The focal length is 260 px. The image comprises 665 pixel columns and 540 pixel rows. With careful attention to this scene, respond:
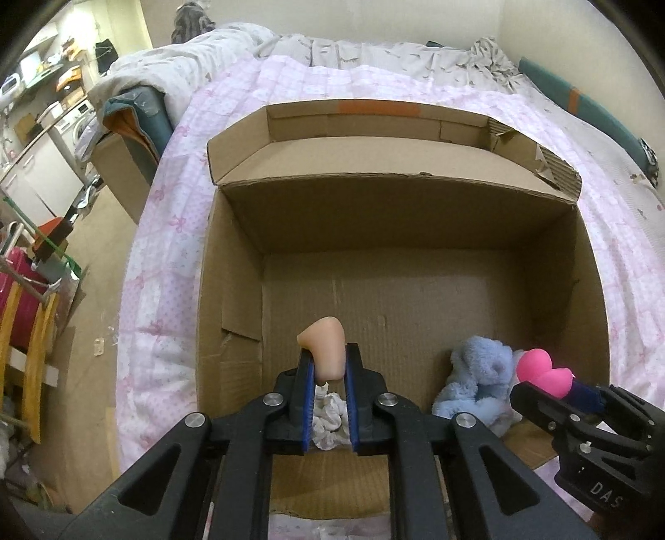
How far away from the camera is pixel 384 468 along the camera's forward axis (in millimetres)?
138

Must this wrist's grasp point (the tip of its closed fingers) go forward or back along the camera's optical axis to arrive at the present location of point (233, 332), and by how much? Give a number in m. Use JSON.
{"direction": "forward", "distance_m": 0.023}

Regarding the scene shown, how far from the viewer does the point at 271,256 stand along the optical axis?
0.231m

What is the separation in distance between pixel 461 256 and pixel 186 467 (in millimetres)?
259

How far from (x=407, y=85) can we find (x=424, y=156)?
57.3 cm

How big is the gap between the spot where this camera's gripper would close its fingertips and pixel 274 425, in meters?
0.063

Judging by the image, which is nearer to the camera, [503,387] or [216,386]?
[216,386]

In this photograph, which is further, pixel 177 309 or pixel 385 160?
pixel 177 309

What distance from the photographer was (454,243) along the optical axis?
218mm

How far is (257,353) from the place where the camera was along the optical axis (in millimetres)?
202

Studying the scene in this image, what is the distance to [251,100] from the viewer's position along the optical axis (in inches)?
15.76

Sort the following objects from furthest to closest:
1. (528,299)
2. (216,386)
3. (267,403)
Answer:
(528,299), (216,386), (267,403)

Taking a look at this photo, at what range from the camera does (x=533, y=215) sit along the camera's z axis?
0.520 feet

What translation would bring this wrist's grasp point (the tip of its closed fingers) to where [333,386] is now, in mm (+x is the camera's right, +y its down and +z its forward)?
(3, 49, 65)

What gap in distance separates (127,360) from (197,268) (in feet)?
0.503

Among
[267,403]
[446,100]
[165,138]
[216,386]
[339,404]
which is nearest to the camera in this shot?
[267,403]

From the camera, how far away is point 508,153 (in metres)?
0.222

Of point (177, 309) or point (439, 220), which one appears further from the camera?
point (177, 309)

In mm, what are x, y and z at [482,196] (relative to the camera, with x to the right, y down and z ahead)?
(105, -59, 146)

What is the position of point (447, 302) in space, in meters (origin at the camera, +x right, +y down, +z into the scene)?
(0.108, 0.018, 0.217)

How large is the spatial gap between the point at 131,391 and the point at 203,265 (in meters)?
0.230

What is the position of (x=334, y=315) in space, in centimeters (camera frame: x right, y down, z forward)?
(0.4, 2.8, 21.7)

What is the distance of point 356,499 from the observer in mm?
101

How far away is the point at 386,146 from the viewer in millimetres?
189

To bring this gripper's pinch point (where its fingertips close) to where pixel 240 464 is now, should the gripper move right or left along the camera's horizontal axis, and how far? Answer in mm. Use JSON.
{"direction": "left", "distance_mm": 22}

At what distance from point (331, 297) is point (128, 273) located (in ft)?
0.935

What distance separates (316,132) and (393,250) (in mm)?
169
